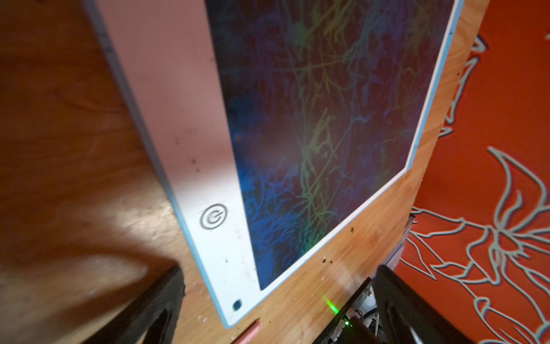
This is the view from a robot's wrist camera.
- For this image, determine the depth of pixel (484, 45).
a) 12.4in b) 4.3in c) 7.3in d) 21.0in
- a
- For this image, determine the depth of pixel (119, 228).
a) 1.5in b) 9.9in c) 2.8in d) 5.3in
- c
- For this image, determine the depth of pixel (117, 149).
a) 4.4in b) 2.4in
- b
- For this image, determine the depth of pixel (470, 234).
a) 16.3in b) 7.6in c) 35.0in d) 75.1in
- a
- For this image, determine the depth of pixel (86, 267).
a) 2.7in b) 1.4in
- a
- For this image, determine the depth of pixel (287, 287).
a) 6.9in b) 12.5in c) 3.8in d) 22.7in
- a
